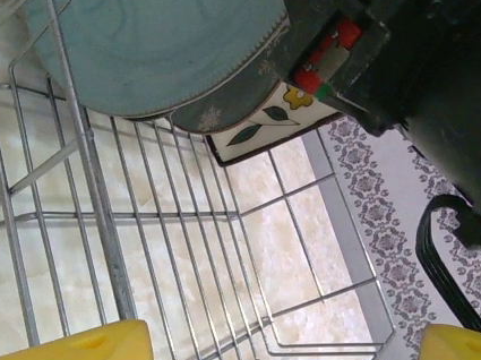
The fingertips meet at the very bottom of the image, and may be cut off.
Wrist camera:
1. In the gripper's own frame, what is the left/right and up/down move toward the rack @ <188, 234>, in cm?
Left 8.8 cm, down 15.0 cm.
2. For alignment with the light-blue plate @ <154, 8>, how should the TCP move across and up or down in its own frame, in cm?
Left 7.5 cm, up 5.0 cm.
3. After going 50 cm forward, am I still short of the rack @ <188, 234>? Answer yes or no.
No.
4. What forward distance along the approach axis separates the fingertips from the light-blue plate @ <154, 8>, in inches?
7.8 in.
